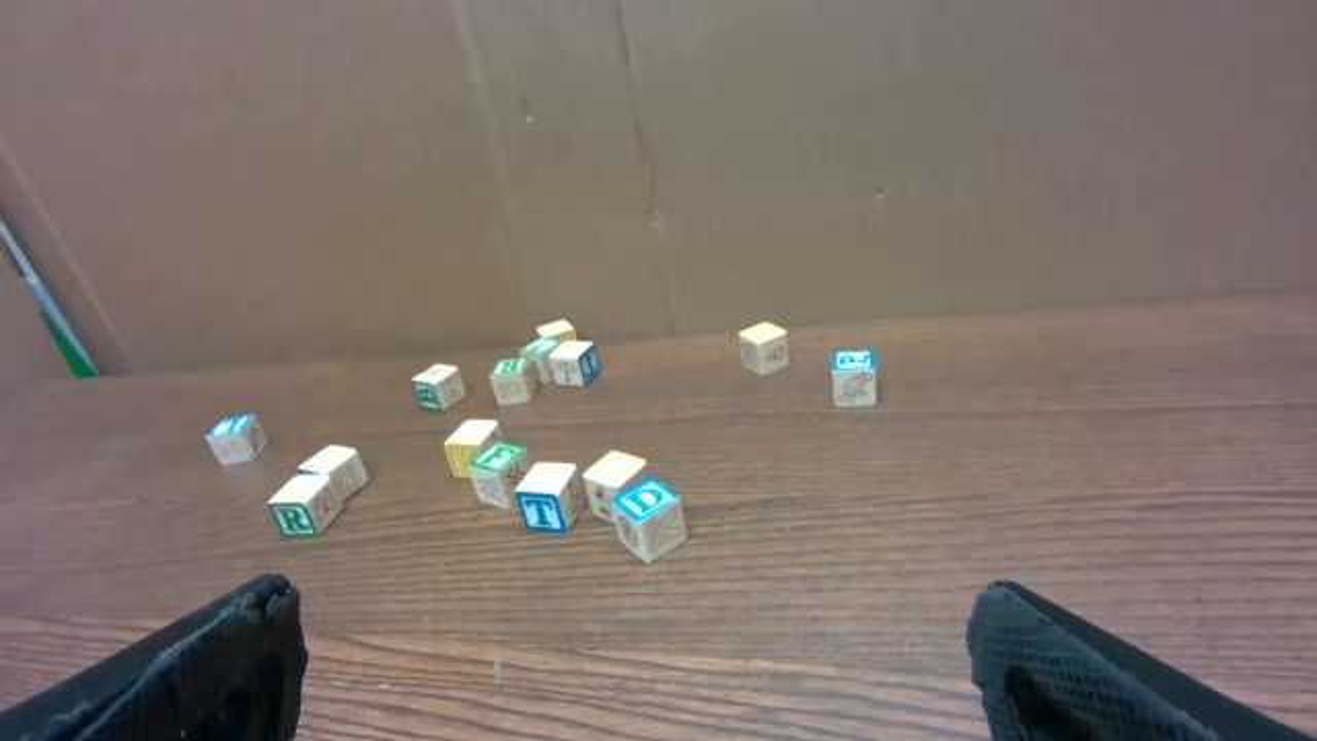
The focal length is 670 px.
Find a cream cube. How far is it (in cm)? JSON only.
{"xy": [620, 466], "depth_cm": 40.8}
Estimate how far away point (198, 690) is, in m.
0.073
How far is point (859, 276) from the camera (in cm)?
59.4
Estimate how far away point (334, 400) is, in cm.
66.2
